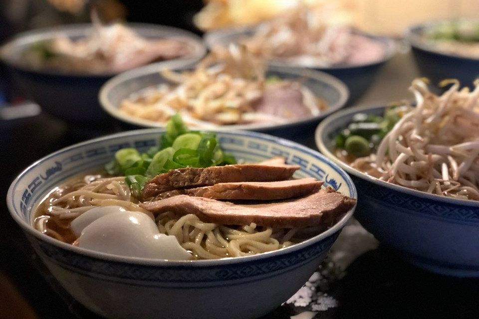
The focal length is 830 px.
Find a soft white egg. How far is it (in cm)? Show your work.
Position in the image: (130, 237)
Edge pixels: (83, 229), (190, 254)
Span in pixels = sqrt((190 - 83)^2 + (254 - 229)^2) = 110 px
Actual span ≈ 5.7 cm
Depth = focal length * actual span / span in pixels = 830 * 5.7 / 110 = 43.0 cm
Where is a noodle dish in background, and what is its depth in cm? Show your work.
Position in the image: (314, 46)
Edge pixels: (206, 34), (390, 58)
Span in pixels = sqrt((390 - 206)^2 + (58 - 34)^2) = 186 px
Actual span ≈ 19.8 cm
Depth = focal length * actual span / span in pixels = 830 * 19.8 / 186 = 88.4 cm
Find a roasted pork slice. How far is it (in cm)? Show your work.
Position in the image: (261, 213)
Edge pixels: (139, 204), (348, 210)
Span in pixels = sqrt((348 - 139)^2 + (210 - 204)^2) = 209 px
Actual span ≈ 11.4 cm
Depth = focal length * actual span / span in pixels = 830 * 11.4 / 209 = 45.3 cm
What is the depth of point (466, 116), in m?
0.544
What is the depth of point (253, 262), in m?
0.411
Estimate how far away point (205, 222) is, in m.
0.460
